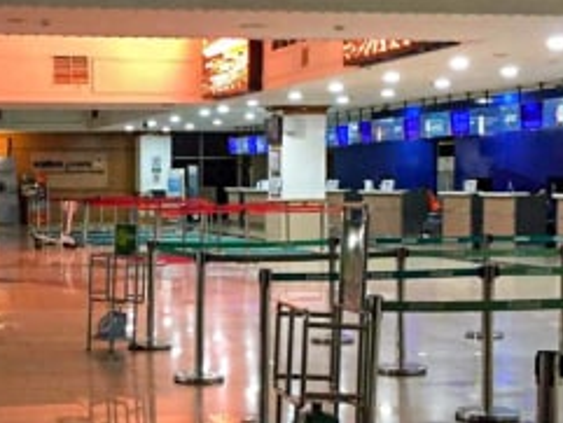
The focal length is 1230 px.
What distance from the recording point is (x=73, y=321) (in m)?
13.2

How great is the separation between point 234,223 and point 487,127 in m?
12.7

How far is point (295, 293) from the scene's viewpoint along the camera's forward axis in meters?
16.8

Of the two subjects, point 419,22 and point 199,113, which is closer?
point 419,22

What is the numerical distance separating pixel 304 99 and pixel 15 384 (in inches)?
748

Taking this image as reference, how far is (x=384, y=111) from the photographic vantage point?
1391 inches

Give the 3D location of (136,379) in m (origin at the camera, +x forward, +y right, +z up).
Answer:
(9.59, -1.14, -1.32)

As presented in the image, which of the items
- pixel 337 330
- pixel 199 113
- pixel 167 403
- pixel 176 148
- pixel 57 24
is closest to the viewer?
pixel 337 330

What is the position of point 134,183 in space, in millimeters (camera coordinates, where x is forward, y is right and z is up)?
(45226, -5418, 1043)

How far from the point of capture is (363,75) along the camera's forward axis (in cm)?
2247

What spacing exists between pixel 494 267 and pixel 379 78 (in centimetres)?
1466

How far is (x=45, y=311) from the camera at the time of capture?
14.2m

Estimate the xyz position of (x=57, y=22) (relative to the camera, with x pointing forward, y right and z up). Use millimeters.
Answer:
(14862, -2714, 2295)

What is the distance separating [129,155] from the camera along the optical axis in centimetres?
4552

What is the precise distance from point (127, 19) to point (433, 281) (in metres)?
6.58

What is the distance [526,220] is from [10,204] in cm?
2122

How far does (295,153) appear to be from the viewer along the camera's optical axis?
96.7ft

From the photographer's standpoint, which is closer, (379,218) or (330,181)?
(379,218)

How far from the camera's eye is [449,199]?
28.5 m

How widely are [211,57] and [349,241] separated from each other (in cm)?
2201

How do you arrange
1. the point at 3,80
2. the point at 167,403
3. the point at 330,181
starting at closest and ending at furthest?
the point at 167,403 < the point at 3,80 < the point at 330,181

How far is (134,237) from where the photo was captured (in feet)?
38.9
